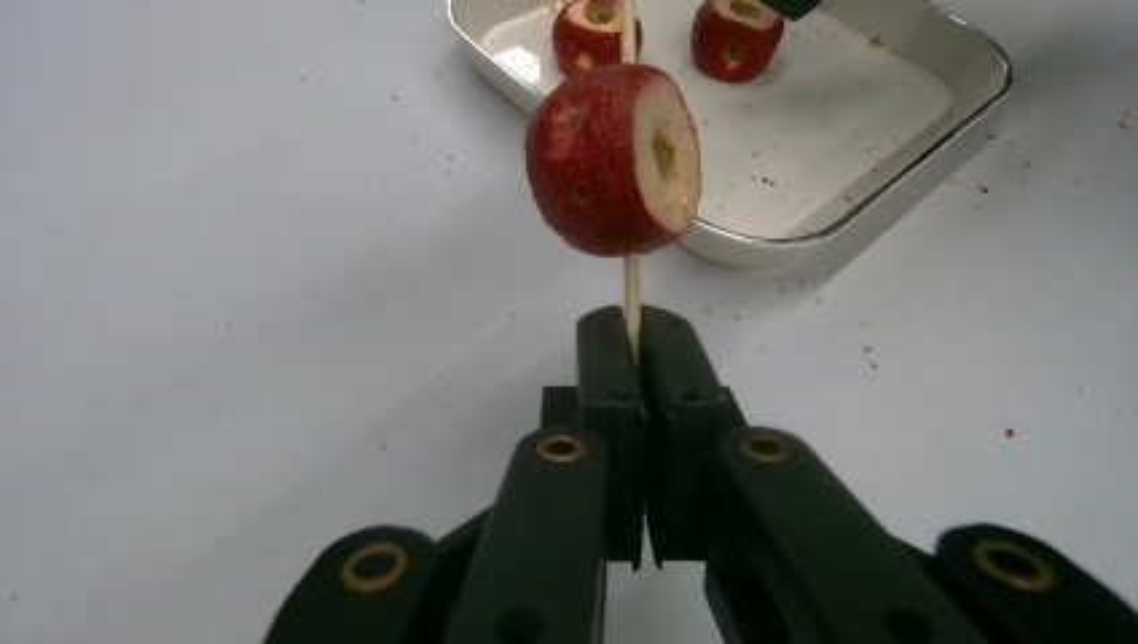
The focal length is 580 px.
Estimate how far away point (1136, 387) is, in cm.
14.8
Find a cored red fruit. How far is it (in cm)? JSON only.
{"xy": [610, 135], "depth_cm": 7.1}
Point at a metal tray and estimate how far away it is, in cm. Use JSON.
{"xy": [830, 140], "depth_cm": 18.8}
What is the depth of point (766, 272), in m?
0.16
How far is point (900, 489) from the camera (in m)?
0.13
